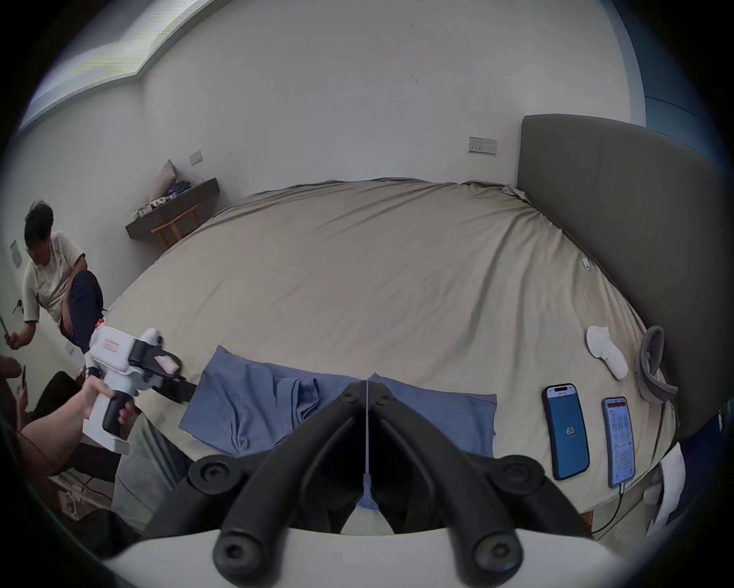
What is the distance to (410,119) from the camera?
980mm

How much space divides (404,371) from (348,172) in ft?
4.378

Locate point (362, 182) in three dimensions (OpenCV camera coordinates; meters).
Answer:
(-0.024, -0.708, 1.257)

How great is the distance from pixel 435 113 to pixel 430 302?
119.9 centimetres

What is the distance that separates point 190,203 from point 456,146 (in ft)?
6.209

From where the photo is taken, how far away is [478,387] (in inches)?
10.79

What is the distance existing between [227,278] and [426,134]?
4.137 feet

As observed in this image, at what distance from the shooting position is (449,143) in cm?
103.0

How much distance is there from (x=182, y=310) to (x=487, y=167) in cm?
162.2

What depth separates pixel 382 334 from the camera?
0.369m

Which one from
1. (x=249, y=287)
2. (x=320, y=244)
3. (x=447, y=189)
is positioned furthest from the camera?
(x=447, y=189)

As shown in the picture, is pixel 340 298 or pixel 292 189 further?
pixel 292 189

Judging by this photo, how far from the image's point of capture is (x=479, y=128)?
915 millimetres

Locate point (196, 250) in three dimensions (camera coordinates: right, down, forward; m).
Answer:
(-0.771, -0.200, 0.775)

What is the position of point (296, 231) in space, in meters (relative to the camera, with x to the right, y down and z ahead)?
(-0.258, -0.231, 0.746)

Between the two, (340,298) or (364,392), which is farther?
(340,298)

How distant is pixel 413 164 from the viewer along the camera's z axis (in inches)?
45.96

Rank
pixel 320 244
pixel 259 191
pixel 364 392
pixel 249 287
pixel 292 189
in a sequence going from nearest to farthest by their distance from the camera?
pixel 364 392 < pixel 249 287 < pixel 320 244 < pixel 292 189 < pixel 259 191

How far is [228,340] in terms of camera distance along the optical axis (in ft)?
1.245

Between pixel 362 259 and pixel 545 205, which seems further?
pixel 545 205

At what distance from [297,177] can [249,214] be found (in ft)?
1.709

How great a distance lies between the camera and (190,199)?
3.926 feet

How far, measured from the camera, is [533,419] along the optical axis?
21.7 centimetres
